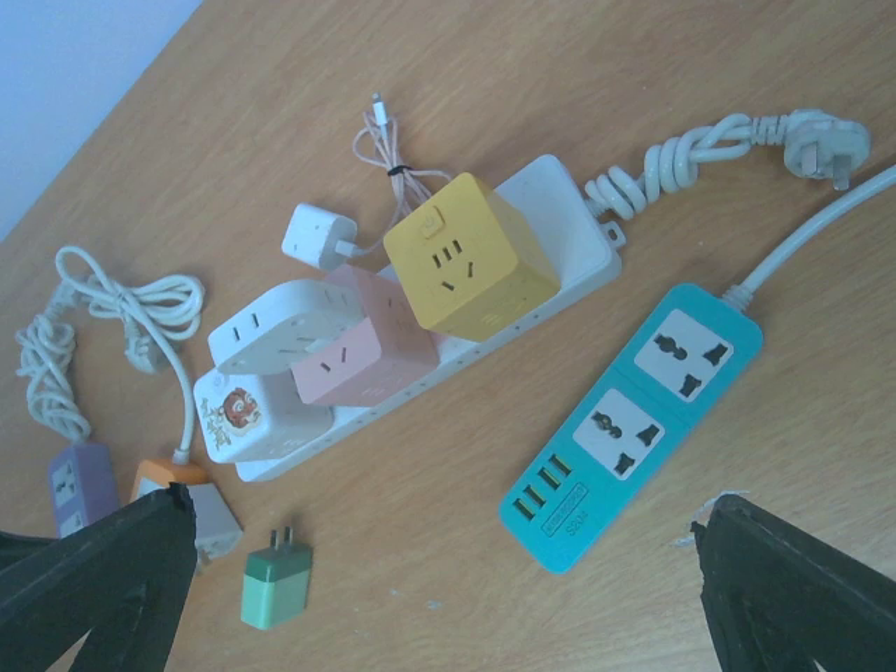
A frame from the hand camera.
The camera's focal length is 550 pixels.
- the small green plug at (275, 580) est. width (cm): 4
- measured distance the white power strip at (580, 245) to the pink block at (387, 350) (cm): 12
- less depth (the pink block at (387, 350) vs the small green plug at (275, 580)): pink block
